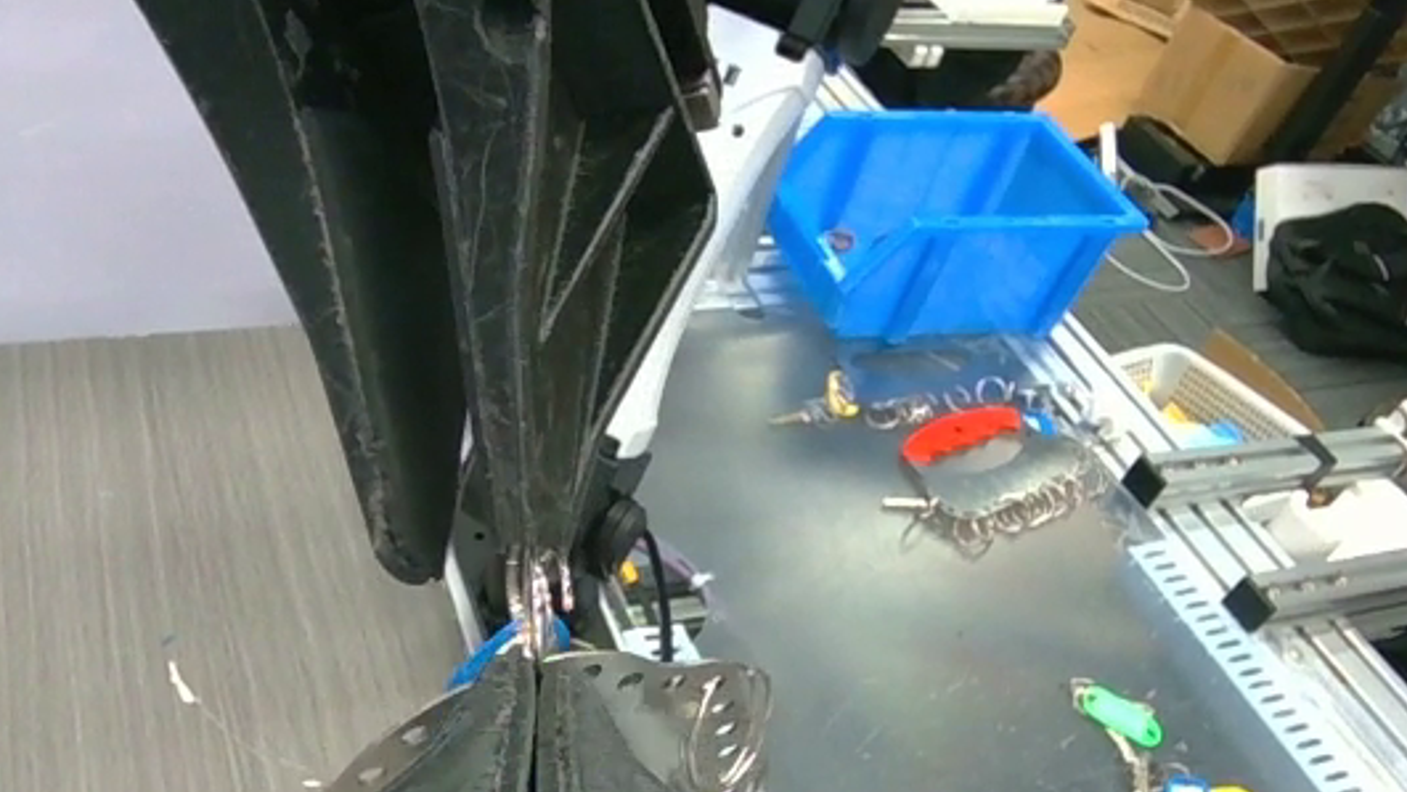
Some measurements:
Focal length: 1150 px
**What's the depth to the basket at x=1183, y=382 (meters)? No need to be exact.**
1.77 m, roughly.

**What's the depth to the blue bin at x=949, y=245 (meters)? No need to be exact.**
0.82 m, roughly.

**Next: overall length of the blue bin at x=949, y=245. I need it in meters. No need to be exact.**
close to 0.27 m

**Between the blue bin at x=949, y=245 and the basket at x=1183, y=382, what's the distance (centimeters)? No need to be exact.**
About 118 cm.

